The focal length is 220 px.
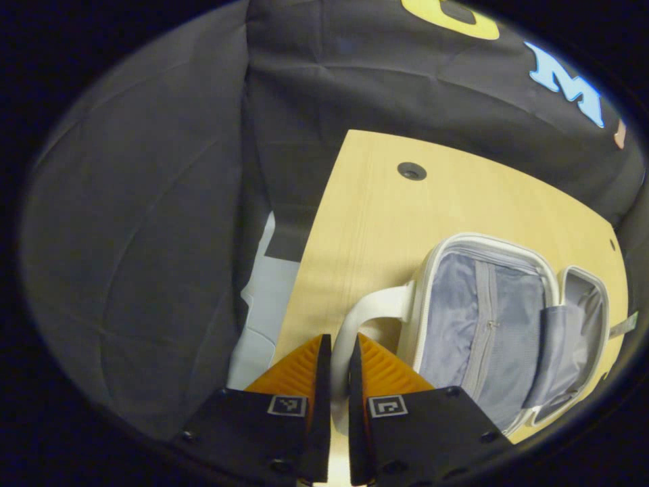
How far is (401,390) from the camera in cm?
7.0

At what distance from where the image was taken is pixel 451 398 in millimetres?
51

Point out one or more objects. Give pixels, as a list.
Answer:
- small white suitcase [490,331]
- wooden table [380,223]

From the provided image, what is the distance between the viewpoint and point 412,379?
0.077 meters

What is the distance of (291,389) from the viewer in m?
0.074
